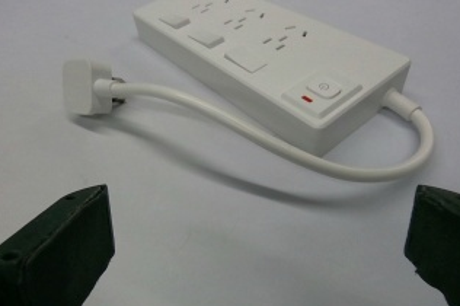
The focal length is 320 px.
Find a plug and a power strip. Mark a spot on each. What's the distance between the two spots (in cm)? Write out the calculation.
Plug: at (85, 72), depth: about 20.1 cm
Power strip: at (307, 77), depth: about 18.7 cm
Gap across the image: about 13.9 cm
Depth gap = 20.1 - 18.7 = 1.4 cm
Total distance = sqrt(gap across the image^2 + depth gap^2) = sqrt(13.9^2 + 1.4^2) = 14.0 cm
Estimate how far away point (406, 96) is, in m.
0.204
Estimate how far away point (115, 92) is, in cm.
19.2
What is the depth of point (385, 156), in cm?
17.5
